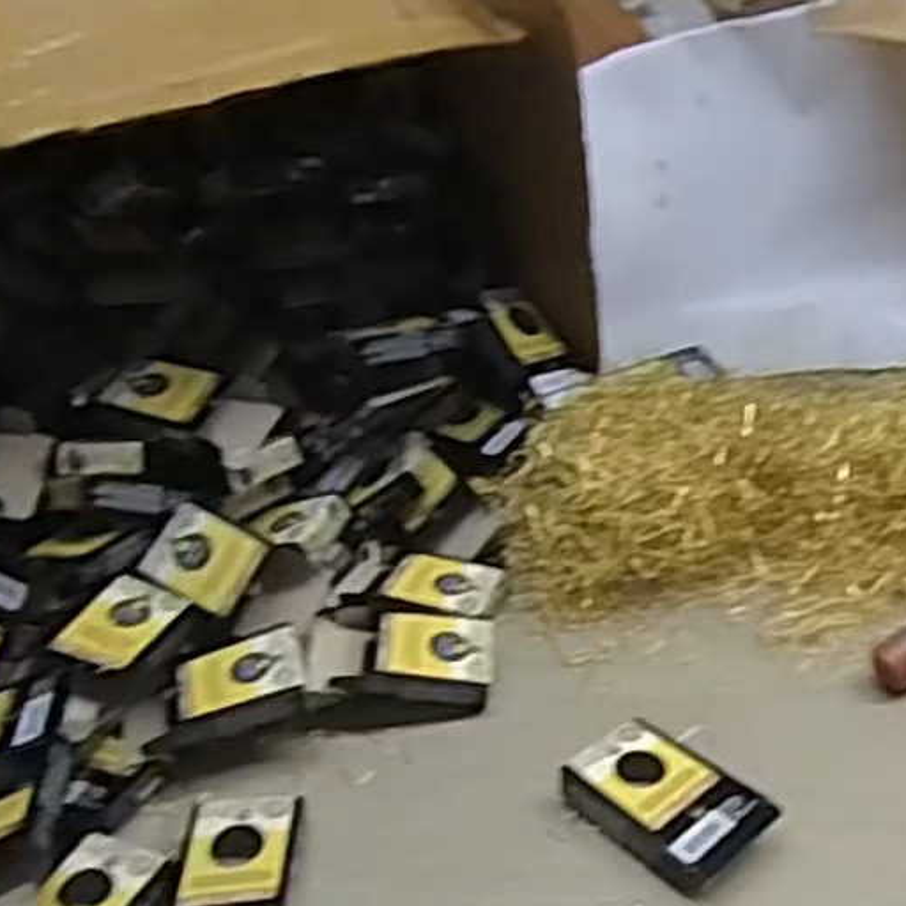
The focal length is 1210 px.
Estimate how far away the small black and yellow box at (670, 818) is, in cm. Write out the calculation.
Opposite edges: (588, 746), (735, 858)
True span ≈ 9.0 cm
Apparent span = √((735 - 588)² + (858 - 746)²) = 185 px
Depth = focal length · true span / apparent span = 1210 · 9.0 / 185 = 58.9 cm
